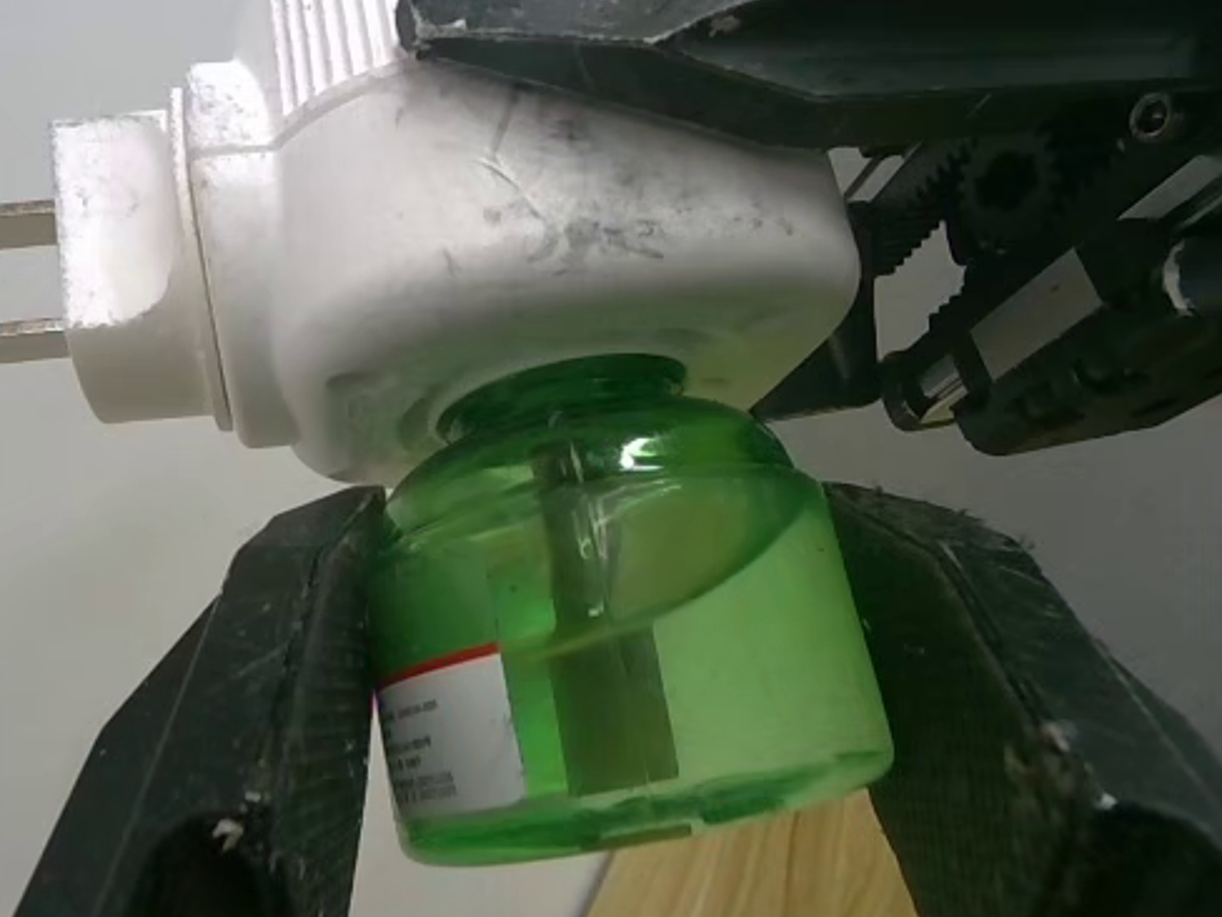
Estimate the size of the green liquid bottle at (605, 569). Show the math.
True size ≈ 3.7 cm
Edge pixels: (568, 365), (654, 838)
Apparent size = √((654 - 568)² + (838 - 365)²) = 481 px
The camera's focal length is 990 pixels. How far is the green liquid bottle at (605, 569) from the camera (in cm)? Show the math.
Depth = focal length × true size / apparent size = 990 × 3.7 / 481 = 7.6 cm
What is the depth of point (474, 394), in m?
0.085
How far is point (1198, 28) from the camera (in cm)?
7.9
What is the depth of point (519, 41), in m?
0.078
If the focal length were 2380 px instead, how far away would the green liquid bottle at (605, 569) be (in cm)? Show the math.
Depth = focal length × true size / apparent size = 2380 × 3.7 / 481 = 18.3 cm
